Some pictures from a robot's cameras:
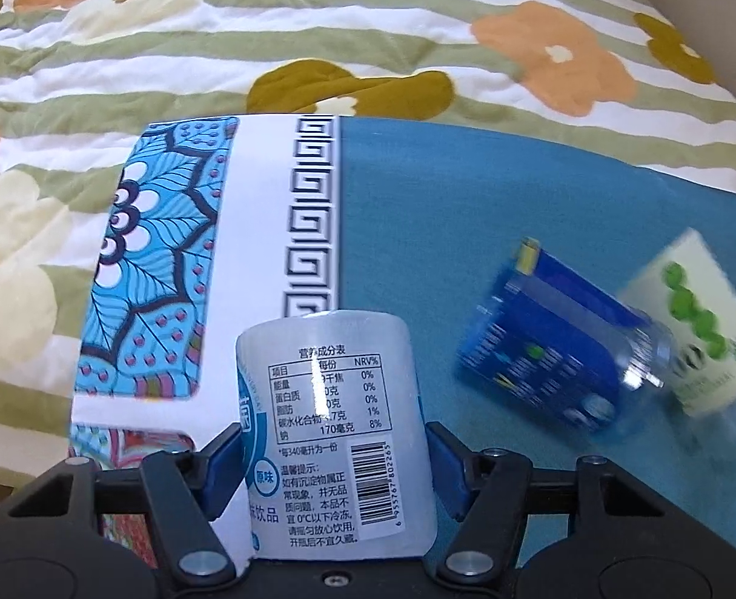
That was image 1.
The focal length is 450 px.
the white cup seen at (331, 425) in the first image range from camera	11 cm
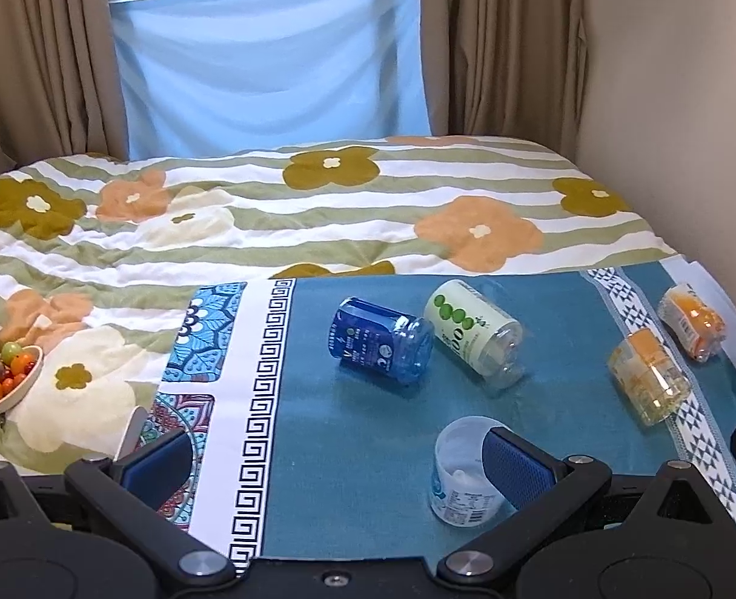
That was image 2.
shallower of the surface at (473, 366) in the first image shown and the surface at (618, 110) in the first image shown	the surface at (473, 366) in the first image shown
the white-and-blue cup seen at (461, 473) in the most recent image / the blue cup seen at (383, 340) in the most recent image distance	15 cm
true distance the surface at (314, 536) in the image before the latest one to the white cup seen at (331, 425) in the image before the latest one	3 cm
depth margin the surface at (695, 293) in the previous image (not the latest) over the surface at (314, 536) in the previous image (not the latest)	8 cm
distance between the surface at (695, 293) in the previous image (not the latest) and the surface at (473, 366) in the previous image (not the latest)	12 cm
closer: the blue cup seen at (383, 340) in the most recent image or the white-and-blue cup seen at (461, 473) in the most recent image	the white-and-blue cup
